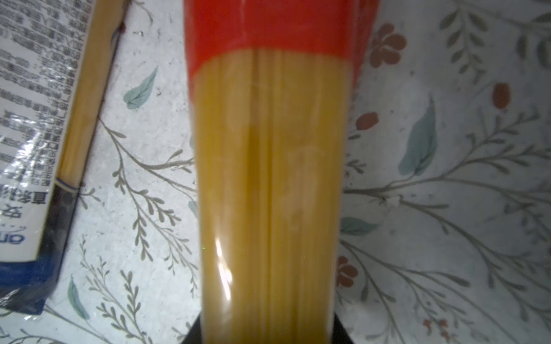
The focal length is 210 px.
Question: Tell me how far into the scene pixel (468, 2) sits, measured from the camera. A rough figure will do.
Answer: 8 centimeters

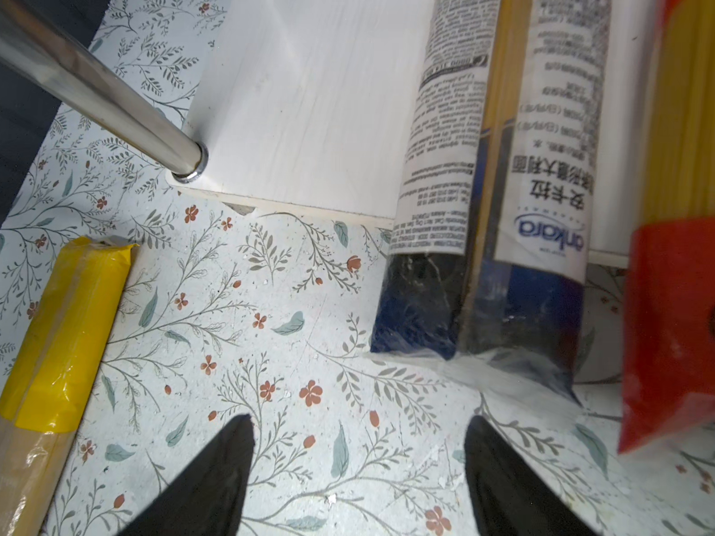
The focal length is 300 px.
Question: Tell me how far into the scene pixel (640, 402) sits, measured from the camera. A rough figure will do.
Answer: 10 centimeters

